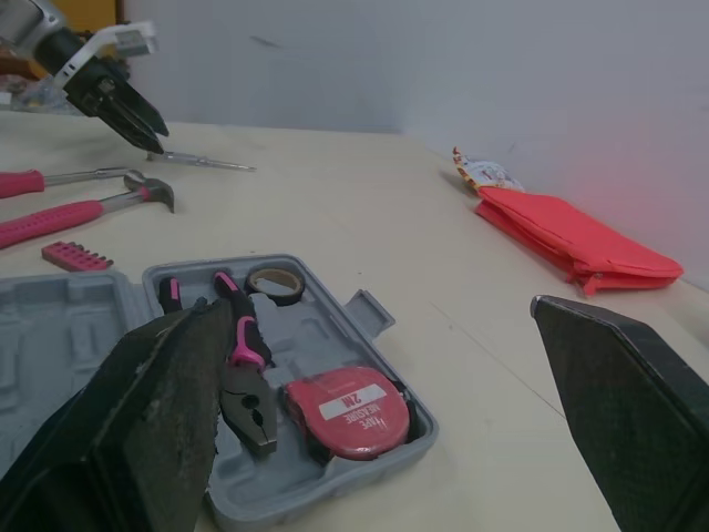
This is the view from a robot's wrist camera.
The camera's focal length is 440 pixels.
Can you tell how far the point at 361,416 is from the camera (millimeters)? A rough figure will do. 226
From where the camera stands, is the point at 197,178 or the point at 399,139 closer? point at 197,178
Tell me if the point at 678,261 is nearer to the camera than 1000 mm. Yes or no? yes
